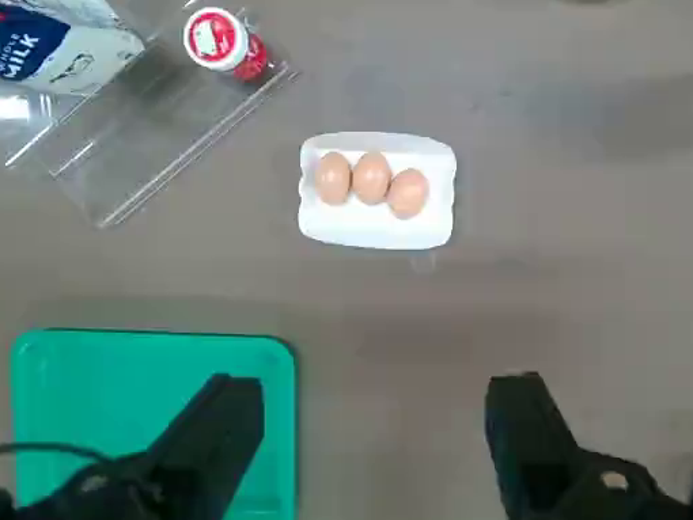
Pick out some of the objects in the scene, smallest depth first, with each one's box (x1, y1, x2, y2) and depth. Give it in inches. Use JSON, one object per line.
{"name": "white plastic object", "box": [182, 7, 250, 72], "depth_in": 18.8}
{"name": "brown egg", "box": [314, 152, 351, 205], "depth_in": 22.5}
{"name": "brown egg", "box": [352, 152, 393, 205], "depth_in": 22.6}
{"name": "brown egg", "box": [387, 168, 429, 220], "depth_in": 22.7}
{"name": "white egg tray", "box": [298, 132, 457, 250], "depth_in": 23.9}

